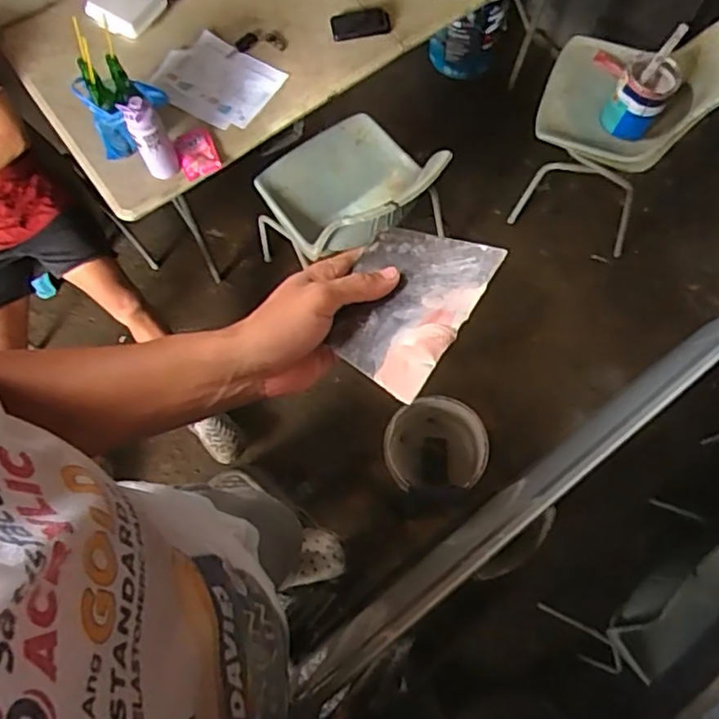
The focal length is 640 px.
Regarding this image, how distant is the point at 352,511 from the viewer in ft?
6.862

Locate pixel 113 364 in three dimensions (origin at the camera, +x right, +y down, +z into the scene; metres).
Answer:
(-0.176, 0.004, 0.459)

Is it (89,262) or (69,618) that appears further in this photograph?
(89,262)

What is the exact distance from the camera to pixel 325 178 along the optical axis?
6.785ft

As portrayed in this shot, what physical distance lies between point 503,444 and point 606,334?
1.799 ft

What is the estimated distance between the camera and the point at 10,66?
66.58 inches

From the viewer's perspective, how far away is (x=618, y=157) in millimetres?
2009

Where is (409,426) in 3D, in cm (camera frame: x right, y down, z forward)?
(16.2, 21.5, 206.6)

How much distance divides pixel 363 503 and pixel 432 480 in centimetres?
26.6

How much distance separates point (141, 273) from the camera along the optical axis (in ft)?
7.619

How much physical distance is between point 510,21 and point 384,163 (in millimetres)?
843

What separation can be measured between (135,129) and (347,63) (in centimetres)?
63.5

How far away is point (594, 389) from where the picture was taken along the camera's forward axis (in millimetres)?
2188

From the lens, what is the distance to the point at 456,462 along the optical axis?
1.974 meters

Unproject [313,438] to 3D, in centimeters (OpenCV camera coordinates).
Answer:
(-16.1, 27.5, 223.4)

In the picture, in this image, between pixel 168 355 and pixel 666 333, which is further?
pixel 666 333

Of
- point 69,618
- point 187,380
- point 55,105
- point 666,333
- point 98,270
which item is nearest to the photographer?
point 69,618

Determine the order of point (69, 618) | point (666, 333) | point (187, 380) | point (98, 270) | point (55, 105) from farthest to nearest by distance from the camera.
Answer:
point (666, 333), point (98, 270), point (55, 105), point (187, 380), point (69, 618)

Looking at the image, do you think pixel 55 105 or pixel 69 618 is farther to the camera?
pixel 55 105

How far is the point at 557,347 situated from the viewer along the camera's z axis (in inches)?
90.95

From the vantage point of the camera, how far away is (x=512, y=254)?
244.6 centimetres

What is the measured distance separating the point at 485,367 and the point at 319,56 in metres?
1.201

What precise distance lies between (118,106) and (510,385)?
152.3cm
